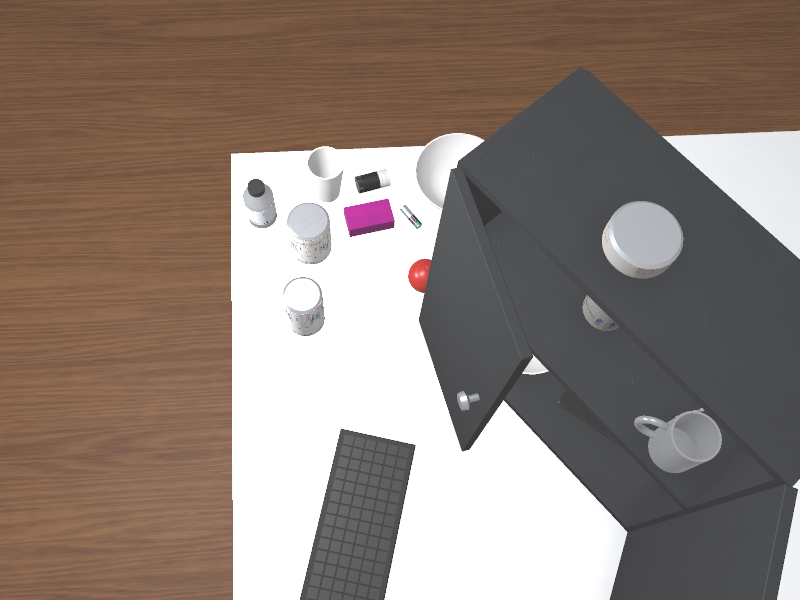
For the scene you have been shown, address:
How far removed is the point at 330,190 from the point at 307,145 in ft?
3.705

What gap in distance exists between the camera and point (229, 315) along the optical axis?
2.358m

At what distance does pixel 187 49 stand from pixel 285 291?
5.389 feet

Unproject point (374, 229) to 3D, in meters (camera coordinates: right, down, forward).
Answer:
(-0.047, -0.131, 1.519)

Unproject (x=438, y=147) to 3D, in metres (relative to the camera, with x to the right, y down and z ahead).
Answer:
(0.074, -0.293, 1.568)

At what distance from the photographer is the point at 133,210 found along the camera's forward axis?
8.079ft

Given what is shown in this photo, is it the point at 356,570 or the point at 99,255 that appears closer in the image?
the point at 356,570

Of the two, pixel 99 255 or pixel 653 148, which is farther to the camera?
pixel 99 255

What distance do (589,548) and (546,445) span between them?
180 mm

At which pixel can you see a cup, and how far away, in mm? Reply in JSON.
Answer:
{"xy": [325, 167], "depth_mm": 1521}

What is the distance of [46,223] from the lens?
2.433 meters

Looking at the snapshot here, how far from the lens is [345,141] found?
258.7 centimetres

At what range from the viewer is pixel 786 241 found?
1.567 m

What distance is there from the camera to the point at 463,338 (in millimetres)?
1145

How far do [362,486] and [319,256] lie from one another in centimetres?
41.5

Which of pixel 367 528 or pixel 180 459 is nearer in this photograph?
pixel 367 528

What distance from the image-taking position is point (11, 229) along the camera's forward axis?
7.939 ft

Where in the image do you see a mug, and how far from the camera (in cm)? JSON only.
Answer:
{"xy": [688, 438], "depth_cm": 113.1}

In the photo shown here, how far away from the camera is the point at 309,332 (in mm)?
1429
